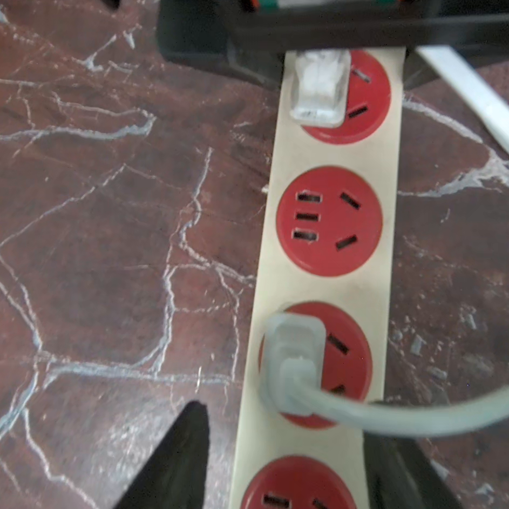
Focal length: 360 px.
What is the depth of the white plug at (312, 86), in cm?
11.8
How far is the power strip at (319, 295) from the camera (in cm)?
12.1
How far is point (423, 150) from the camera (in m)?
0.16
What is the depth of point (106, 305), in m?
0.16
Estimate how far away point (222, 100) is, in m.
0.17
